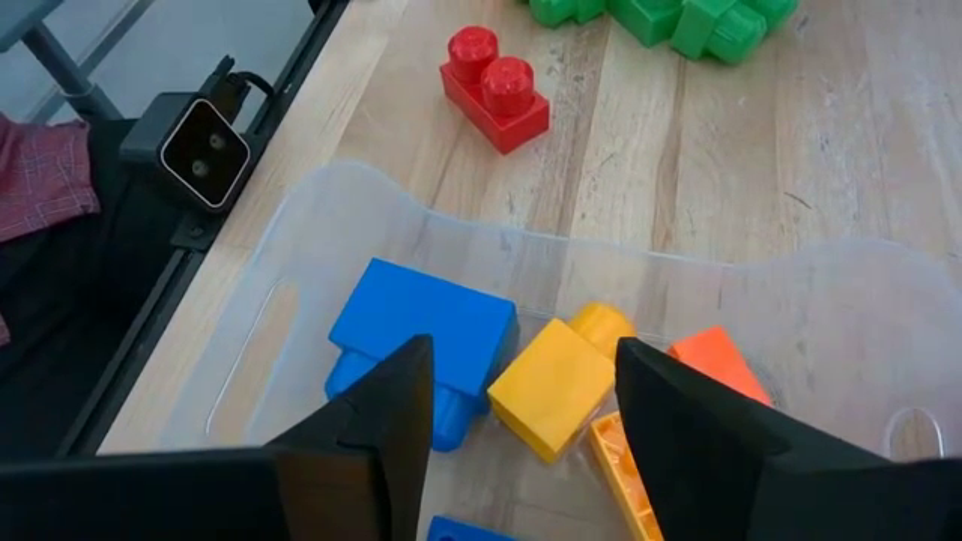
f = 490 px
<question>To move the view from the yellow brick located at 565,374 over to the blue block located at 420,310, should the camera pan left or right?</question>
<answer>left</answer>
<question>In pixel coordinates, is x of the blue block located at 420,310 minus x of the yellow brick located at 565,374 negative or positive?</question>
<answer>negative</answer>
